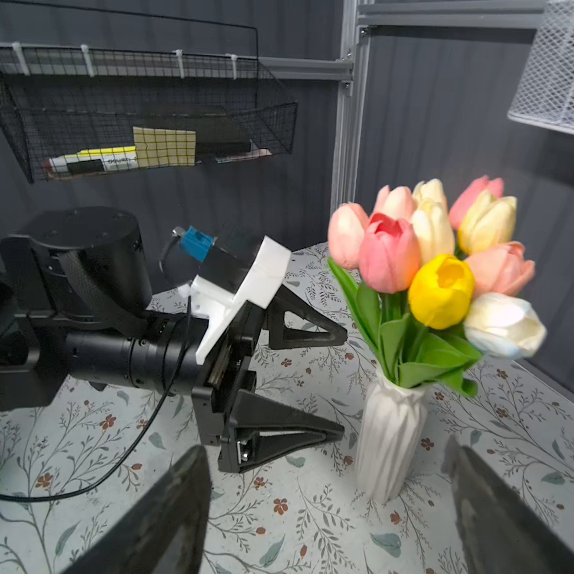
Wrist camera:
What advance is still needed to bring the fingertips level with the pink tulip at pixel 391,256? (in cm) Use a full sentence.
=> The along-axis distance from the fingertips to the pink tulip at pixel 391,256 works out to 10.3 cm.
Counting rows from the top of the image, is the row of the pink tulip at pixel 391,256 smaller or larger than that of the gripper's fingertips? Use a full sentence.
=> The row number is smaller for the pink tulip at pixel 391,256.
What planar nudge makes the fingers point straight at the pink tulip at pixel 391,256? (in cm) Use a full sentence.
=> For a straight-on approach to the pink tulip at pixel 391,256, shift the end effector 3.0 cm to the right and 2.0 cm up.
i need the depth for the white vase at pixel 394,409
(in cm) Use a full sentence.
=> Measured from the camera, the white vase at pixel 394,409 is 29.1 cm away.
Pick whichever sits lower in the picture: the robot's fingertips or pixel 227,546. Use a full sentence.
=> In the picture, pixel 227,546 appears lower than the robot's fingertips.
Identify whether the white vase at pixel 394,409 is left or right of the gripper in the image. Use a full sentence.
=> To bring the tool in line with the white vase at pixel 394,409, nudge it right.
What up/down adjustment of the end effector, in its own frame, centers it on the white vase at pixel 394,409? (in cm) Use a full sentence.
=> The TCP, moving up or down in the gripper's own frame to center on the white vase at pixel 394,409, needs to go 13.8 cm down.
